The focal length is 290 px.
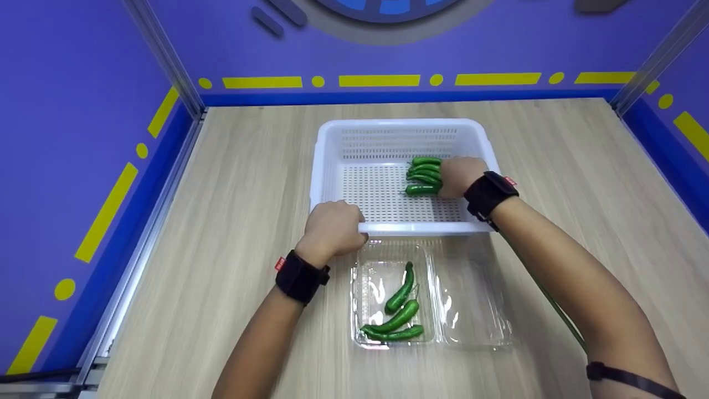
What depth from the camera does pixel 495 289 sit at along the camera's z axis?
0.528 m

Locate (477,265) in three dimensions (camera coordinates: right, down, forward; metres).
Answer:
(0.241, 0.135, 0.555)

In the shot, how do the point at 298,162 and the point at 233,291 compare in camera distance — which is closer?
the point at 233,291

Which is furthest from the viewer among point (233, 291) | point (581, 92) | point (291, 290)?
point (581, 92)

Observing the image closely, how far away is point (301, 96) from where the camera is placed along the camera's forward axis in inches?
32.77

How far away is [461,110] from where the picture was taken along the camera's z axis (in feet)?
2.652

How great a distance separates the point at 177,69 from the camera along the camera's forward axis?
2.500ft

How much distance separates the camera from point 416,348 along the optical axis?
0.481 meters

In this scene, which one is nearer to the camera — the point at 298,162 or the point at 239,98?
the point at 298,162

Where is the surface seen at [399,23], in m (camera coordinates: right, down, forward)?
(0.113, -0.397, 0.680)

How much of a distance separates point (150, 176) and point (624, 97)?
1259 mm

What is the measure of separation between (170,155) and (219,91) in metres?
0.225

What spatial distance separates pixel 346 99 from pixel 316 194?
40.5cm

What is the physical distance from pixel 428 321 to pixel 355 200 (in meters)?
0.278

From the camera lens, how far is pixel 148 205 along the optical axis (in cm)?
69.6

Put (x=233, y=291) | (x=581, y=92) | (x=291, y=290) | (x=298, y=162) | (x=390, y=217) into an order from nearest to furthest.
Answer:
(x=291, y=290)
(x=233, y=291)
(x=390, y=217)
(x=298, y=162)
(x=581, y=92)

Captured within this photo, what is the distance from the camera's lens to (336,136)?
635 millimetres

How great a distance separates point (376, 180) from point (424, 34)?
0.377 m

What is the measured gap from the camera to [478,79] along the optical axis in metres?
0.787

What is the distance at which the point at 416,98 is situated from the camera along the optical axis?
0.824 metres

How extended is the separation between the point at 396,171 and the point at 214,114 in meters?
0.531

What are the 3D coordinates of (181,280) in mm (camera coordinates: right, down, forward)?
(-321, 164, 557)

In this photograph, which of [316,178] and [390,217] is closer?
[316,178]
